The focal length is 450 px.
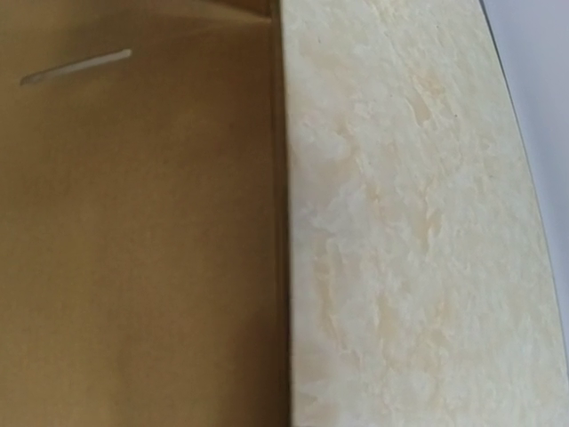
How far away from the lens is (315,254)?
0.981 ft

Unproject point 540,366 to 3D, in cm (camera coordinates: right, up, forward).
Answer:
(26.4, -15.5, 40.8)

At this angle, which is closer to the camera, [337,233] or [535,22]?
[337,233]

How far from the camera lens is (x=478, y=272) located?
0.389 m

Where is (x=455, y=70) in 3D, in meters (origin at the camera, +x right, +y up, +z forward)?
(0.194, 0.158, 0.469)

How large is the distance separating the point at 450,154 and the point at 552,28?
0.286m

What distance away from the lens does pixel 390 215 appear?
34.7cm

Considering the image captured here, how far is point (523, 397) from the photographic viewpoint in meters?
0.380

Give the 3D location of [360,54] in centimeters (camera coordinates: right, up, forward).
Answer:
(7.1, 14.1, 38.6)

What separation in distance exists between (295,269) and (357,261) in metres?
0.054

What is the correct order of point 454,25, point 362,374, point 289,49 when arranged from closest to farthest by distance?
1. point 362,374
2. point 289,49
3. point 454,25

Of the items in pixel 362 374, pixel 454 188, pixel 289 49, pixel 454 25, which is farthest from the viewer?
pixel 454 25

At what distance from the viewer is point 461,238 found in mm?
389

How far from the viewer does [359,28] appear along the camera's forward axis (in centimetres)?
39.7

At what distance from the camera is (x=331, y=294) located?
0.298 meters

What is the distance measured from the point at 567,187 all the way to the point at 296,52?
0.378 metres

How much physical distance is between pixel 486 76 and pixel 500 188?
15.2 cm

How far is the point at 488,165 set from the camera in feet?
1.472

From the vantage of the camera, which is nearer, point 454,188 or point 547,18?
point 454,188

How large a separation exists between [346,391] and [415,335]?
78 mm

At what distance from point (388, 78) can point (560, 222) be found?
0.959ft

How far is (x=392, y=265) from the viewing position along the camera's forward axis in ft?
1.095

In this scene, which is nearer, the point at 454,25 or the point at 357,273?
the point at 357,273
